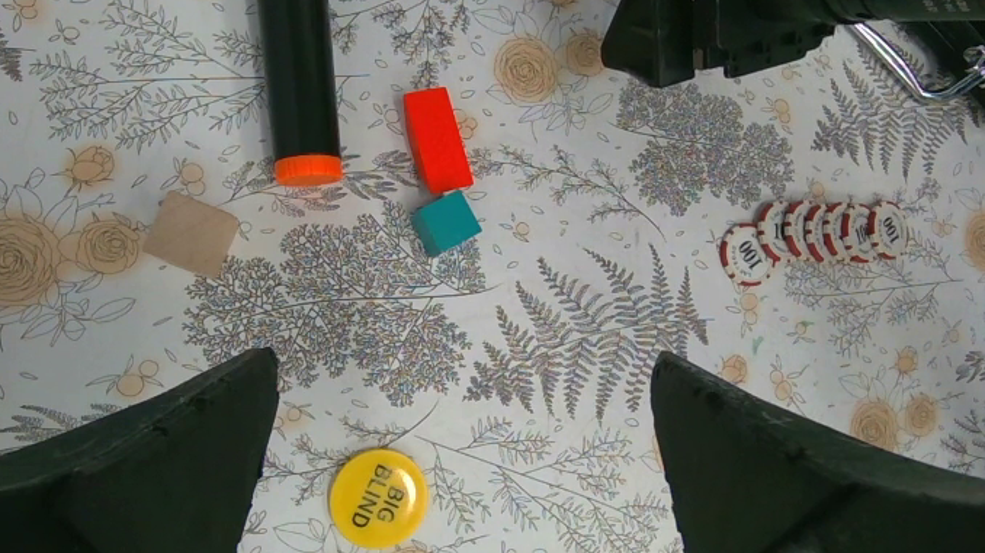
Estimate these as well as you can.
Quick question, how long is the red block at <436, 147>? -> Somewhere around 5.4 centimetres.
11 centimetres wide hole, the yellow BIG BLIND button pass or not
Write 1 for yes and 0 for no. -> 1
What's the actual width across the red block at <436, 147>? -> Maybe 2.6 centimetres.
